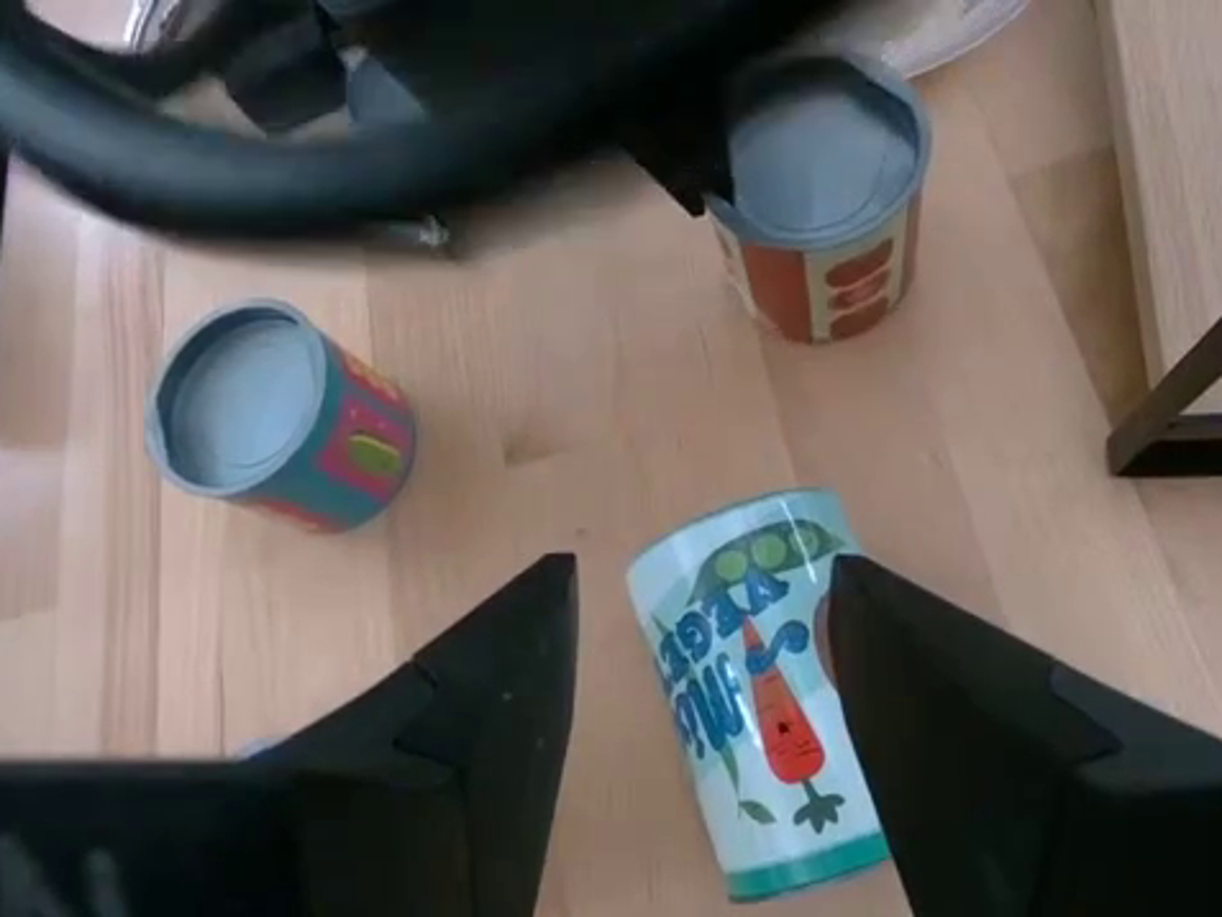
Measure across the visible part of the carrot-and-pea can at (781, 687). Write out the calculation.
Physical size ≈ 8.2 cm
Endpoints: (723, 511), (842, 873)
Size in the image = sqrt((842 - 723)^2 + (873 - 511)^2) = 381 px
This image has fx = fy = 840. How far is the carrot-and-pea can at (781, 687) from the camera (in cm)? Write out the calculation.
Depth = focal length * physical size / size in the image = 840 * 8.2 / 381 = 18.1 cm
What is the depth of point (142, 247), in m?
0.360
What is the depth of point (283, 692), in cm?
28.1
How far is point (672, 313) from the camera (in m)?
0.290
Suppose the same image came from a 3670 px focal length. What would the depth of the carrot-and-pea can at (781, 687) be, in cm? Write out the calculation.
Depth = focal length * physical size / size in the image = 3670 * 8.2 / 381 = 79.0 cm
